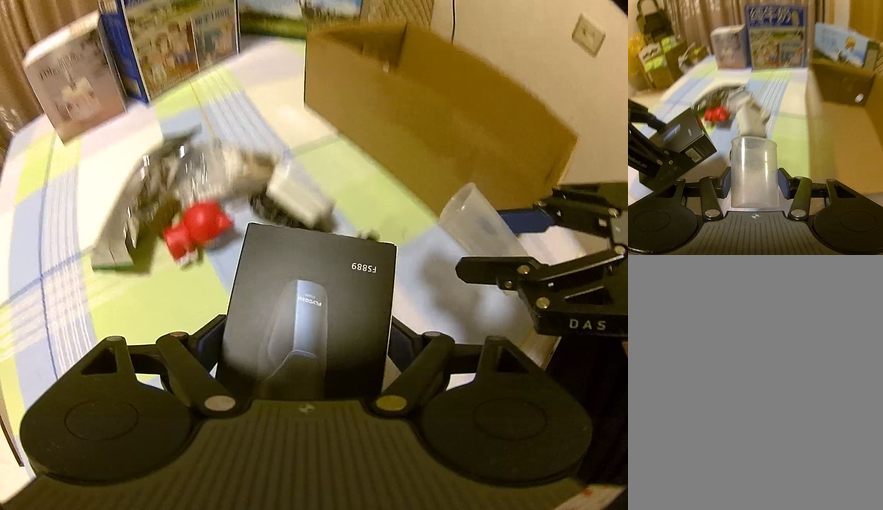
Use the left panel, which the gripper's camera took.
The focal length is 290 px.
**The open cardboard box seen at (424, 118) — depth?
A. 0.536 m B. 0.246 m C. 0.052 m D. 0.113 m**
B

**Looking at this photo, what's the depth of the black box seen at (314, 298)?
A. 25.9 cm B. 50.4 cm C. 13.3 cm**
C

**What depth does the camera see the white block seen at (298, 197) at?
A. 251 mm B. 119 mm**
A

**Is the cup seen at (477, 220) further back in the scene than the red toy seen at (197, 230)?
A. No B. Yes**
A

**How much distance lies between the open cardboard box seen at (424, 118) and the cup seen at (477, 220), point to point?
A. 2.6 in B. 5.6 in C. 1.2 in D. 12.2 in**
B

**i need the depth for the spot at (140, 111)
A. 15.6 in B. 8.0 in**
A

